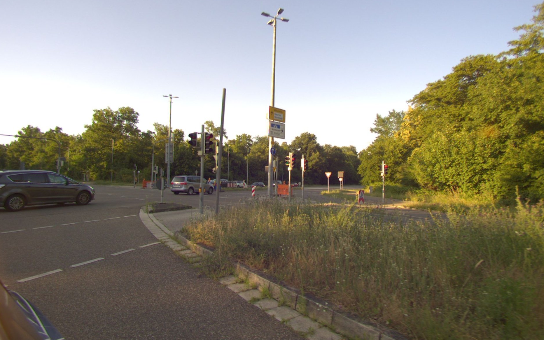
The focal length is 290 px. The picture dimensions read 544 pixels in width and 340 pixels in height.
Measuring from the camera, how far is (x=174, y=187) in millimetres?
24247

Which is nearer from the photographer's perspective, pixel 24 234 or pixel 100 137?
pixel 24 234

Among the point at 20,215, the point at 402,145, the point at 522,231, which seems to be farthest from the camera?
the point at 402,145

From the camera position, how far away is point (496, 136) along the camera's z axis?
71.1ft

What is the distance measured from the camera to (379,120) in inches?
2518

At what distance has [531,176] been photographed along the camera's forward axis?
20.0 metres

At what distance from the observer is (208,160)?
2954 inches

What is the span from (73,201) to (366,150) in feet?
133

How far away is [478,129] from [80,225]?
33261mm

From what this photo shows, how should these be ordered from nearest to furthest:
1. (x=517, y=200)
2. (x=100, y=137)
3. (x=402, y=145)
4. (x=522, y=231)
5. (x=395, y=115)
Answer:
(x=522, y=231) → (x=517, y=200) → (x=402, y=145) → (x=395, y=115) → (x=100, y=137)

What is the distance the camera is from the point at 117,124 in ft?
237

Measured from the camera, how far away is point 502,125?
25116 mm

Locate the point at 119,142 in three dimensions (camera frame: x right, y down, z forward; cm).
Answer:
(-3715, -659, 7010)

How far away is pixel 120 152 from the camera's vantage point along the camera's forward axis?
2726 inches

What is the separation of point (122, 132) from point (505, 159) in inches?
3147

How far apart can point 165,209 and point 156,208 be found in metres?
0.38

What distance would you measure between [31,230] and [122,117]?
74.7 meters

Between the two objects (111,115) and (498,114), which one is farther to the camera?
(111,115)

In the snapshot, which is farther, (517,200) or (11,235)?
(517,200)

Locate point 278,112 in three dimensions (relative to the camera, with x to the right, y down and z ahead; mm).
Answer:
(461, -4323, 22530)

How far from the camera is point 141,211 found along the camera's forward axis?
39.7ft

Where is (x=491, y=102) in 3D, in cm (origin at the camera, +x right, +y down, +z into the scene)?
(1869, -561, 2531)

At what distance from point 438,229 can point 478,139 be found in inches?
736
